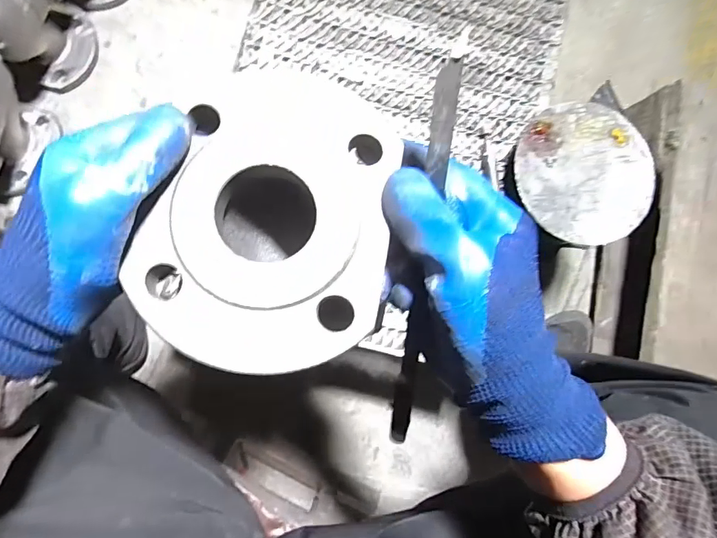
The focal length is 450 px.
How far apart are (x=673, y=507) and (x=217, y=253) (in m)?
0.244

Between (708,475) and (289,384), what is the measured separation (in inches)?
21.97

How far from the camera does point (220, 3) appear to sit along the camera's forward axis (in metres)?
0.739

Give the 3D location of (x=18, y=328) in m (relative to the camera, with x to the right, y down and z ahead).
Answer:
(-0.159, 0.028, 0.201)

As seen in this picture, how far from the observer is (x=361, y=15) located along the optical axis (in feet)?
1.831

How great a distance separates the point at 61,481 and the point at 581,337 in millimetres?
709

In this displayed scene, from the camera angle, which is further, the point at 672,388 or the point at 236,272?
the point at 672,388

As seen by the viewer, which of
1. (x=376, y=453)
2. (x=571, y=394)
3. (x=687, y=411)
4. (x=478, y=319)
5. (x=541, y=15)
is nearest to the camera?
(x=478, y=319)

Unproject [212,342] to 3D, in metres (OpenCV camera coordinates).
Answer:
(-0.073, 0.036, 0.217)

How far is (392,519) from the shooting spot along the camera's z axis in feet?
1.202

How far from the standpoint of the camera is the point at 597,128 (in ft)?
1.747

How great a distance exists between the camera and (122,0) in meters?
0.710

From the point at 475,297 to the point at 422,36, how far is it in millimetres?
481

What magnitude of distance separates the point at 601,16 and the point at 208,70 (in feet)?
2.238

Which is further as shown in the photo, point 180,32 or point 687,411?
point 180,32

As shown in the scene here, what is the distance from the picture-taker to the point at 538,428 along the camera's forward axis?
0.209 metres

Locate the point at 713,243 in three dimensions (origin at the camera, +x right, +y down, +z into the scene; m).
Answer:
(0.493, -0.034, 0.637)

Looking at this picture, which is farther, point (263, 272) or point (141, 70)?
point (141, 70)

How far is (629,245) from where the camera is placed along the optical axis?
0.733 metres

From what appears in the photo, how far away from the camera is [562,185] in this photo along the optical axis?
1.701 ft

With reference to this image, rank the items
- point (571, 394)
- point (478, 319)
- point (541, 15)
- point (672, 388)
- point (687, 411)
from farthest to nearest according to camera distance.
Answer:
point (541, 15) → point (672, 388) → point (687, 411) → point (571, 394) → point (478, 319)

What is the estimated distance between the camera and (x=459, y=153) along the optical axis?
1.841 feet

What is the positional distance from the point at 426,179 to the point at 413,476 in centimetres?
61.5
